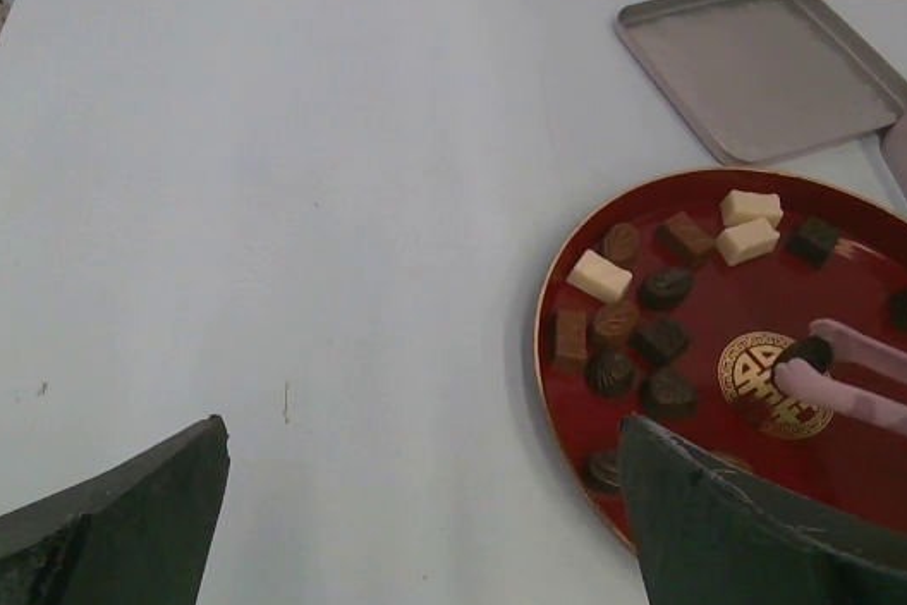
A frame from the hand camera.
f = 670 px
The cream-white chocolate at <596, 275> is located 295 mm from the end effector's fingertips.
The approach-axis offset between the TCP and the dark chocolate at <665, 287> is 214 mm.
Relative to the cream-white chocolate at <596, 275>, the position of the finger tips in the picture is lower.
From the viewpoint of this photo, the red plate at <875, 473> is 375 mm away.
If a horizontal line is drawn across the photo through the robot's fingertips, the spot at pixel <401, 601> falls below it.
